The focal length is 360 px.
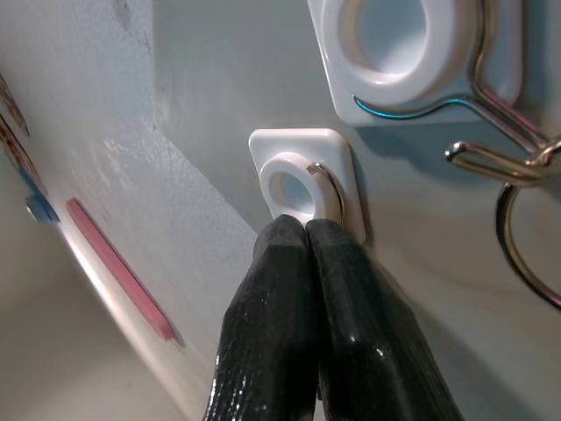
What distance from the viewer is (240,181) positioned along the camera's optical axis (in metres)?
0.170

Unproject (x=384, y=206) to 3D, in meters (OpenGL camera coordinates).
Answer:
(0.032, 0.001, -0.109)

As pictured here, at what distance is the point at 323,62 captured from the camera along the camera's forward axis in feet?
0.302

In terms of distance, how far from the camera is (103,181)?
15.86 inches

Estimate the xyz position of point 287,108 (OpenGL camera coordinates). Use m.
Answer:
(0.003, 0.034, -0.119)

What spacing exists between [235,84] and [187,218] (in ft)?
0.489

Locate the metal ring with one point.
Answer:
(337, 184)

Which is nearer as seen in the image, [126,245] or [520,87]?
[520,87]

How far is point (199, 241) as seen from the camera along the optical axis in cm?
26.6

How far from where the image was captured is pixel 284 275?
65 mm

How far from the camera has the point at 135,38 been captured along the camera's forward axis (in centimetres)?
18.5

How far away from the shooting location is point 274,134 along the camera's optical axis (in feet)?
0.410

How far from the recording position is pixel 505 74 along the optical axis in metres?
0.065

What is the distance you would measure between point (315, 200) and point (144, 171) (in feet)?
0.674

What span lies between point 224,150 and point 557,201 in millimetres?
128

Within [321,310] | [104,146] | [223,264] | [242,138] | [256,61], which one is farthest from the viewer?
[104,146]

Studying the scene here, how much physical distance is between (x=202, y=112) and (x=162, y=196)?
0.130 metres

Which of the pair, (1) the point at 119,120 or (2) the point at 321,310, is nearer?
(2) the point at 321,310
